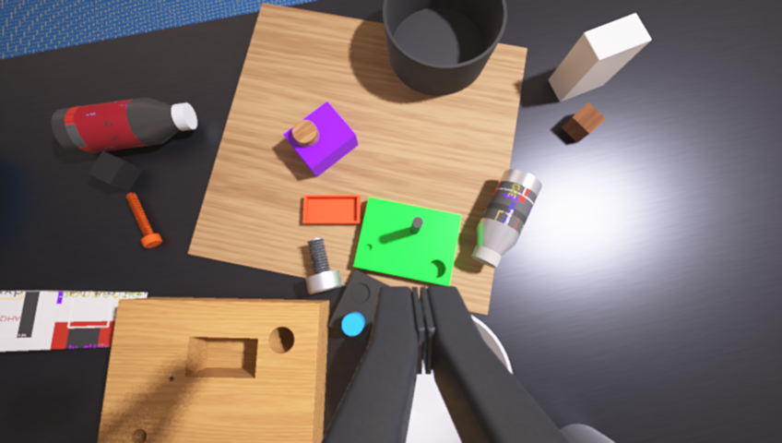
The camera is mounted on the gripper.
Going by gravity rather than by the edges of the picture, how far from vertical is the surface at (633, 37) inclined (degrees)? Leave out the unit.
90

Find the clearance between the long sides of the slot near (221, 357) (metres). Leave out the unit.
0.038

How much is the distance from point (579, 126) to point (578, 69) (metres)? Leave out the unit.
0.064

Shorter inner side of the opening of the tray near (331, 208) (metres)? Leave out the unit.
0.029

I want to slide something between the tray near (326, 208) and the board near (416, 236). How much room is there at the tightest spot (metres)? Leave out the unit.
0.005

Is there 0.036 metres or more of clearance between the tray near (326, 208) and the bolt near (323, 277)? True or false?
False

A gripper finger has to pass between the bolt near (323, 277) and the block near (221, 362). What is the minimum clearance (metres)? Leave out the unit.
0.008

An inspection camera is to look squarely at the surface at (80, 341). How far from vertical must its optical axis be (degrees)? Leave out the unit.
24

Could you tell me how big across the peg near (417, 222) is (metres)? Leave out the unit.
0.011

